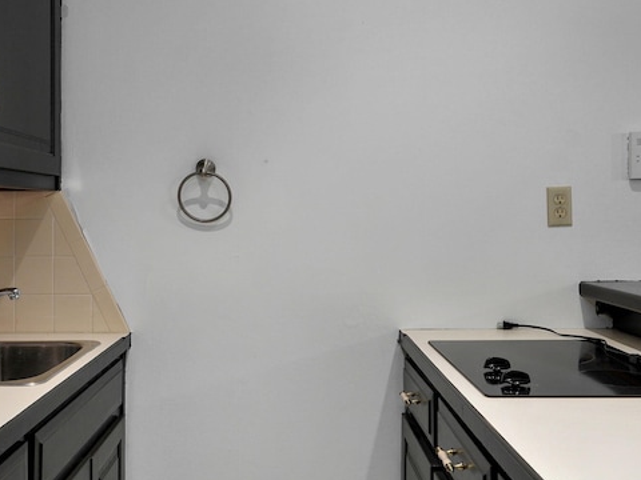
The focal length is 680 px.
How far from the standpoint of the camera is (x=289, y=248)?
2107 mm

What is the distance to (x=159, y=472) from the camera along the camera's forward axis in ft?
6.88

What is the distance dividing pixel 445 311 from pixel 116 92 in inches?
48.2

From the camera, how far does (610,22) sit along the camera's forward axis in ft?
6.96

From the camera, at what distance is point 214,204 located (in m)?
2.09

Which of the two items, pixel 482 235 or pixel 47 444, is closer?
pixel 47 444

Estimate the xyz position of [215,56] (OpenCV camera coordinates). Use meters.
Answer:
(-0.32, -0.57, 2.08)

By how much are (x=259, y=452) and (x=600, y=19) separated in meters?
1.70

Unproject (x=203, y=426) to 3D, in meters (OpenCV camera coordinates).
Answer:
(-0.37, 0.58, 2.11)

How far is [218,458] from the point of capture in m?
2.11

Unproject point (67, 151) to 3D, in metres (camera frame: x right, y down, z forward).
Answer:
(-0.78, -0.27, 2.06)

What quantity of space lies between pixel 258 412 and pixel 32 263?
84 centimetres

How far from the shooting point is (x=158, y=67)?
207cm

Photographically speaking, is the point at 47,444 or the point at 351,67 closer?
the point at 47,444

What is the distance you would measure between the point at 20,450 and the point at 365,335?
113 centimetres

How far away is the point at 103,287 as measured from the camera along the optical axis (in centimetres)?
206

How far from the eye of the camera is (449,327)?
2135 millimetres

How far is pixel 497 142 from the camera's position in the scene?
2.13 m

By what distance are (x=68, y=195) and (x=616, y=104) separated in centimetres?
171

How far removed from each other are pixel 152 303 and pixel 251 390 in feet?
1.35
